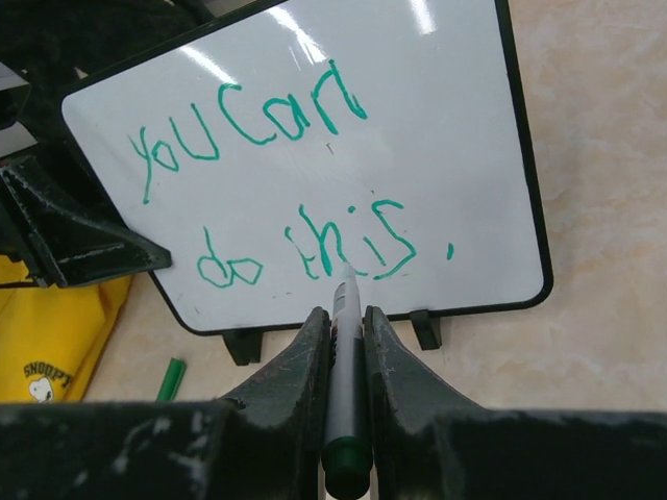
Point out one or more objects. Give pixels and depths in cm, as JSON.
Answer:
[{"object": "little green cap", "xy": [169, 380], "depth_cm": 40.1}, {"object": "marker", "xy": [345, 385], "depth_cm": 10.3}, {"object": "whiteboard", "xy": [442, 125], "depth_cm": 24.2}]

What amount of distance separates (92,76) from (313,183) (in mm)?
157

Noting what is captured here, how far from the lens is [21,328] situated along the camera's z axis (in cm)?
44.9

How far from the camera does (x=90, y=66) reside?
0.473 metres

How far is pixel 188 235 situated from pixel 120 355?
191mm

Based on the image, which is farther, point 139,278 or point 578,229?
point 139,278

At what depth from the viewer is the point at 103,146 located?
319 millimetres

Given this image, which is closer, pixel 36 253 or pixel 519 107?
pixel 519 107

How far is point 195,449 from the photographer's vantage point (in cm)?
3.5

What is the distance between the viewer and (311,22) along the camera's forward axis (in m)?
0.234

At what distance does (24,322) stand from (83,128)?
0.777 ft

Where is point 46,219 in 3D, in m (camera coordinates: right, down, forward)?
(-0.206, -0.022, 0.335)

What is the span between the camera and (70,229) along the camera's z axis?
339 millimetres

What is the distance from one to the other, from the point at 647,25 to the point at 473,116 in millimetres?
251

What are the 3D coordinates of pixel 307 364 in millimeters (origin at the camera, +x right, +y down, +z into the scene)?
(-5, 24, 94)

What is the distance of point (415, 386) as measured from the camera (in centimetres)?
8.2

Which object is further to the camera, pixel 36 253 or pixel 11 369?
pixel 11 369

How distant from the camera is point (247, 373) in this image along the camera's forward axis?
0.379 metres
